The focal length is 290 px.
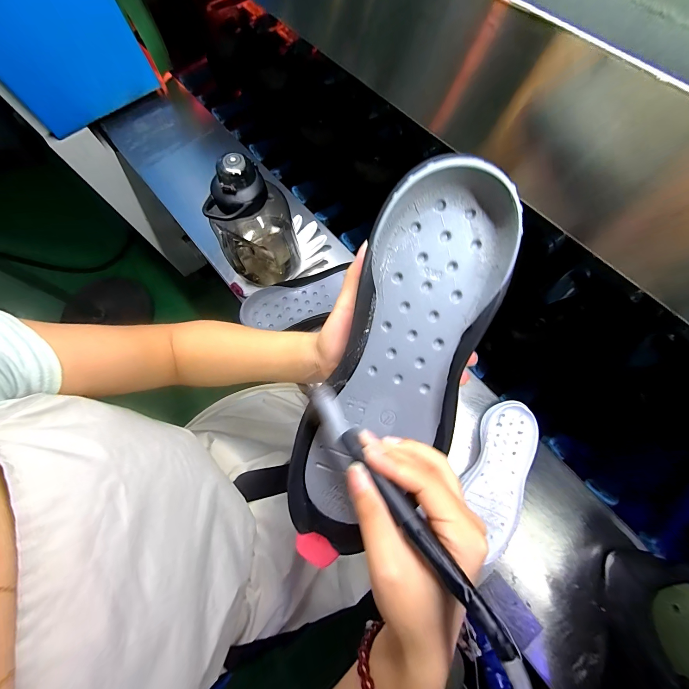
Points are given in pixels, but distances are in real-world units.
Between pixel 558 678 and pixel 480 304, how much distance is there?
51.3cm

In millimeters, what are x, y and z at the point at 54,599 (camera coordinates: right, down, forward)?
(-124, 109, 125)

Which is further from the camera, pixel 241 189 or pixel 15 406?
pixel 241 189

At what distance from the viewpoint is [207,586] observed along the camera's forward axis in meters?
0.213

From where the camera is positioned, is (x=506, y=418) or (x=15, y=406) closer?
(x=15, y=406)

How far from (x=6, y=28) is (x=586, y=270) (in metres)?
1.383

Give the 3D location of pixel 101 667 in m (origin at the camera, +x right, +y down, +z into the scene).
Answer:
(-0.108, 0.143, 0.129)

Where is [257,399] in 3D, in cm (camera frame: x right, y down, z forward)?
(-14.6, 9.2, 49.1)

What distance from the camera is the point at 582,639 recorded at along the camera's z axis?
0.382 meters

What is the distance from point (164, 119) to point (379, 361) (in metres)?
0.929

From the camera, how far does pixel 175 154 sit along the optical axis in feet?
2.319

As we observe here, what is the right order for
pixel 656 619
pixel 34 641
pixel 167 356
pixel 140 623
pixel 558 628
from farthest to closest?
pixel 558 628 → pixel 656 619 → pixel 167 356 → pixel 140 623 → pixel 34 641

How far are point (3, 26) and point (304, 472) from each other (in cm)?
117.4

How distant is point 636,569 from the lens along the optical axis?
14.58 inches

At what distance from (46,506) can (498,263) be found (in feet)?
0.944

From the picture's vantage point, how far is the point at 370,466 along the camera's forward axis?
180mm

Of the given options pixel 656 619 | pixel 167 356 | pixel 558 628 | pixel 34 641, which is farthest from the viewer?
pixel 558 628

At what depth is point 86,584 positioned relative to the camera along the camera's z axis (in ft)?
0.443

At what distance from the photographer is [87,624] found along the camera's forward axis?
0.426 feet

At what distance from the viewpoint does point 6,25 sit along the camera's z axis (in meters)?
0.658

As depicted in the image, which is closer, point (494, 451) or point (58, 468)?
point (58, 468)

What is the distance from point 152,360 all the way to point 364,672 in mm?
282

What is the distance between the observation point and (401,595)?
15.1cm
